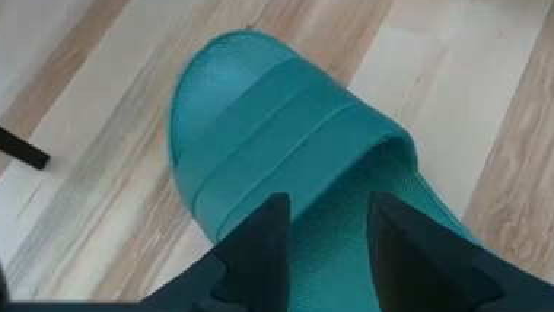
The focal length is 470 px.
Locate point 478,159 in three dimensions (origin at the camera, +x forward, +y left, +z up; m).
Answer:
(0.252, -0.109, -0.002)

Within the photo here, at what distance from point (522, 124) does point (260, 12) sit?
0.177 m

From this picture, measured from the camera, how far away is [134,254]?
0.892 ft

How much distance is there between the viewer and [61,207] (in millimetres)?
291

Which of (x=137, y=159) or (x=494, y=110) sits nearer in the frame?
(x=494, y=110)

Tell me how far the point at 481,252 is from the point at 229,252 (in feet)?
0.130

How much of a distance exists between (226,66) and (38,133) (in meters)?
0.141

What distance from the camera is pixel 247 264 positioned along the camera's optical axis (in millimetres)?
70

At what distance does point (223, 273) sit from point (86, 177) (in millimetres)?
253

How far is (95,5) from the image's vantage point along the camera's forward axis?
34.4cm

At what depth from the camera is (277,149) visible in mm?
211

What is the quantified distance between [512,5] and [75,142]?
0.943 feet

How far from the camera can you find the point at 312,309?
216 millimetres

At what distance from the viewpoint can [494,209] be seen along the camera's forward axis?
24.2cm

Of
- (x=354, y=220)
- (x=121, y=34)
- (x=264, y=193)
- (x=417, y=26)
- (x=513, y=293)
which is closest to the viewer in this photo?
(x=513, y=293)

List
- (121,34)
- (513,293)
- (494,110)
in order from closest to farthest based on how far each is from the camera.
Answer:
(513,293) → (494,110) → (121,34)

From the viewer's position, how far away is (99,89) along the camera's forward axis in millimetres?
316

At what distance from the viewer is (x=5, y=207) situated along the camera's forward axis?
11.75 inches

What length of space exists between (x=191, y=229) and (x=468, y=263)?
0.215m

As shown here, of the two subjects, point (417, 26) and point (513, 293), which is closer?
point (513, 293)

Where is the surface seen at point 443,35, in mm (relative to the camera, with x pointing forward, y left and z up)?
(281, -102, 73)

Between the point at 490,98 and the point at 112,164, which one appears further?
the point at 112,164

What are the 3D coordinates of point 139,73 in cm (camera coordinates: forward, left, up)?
(31.4, 9.2, 5.5)
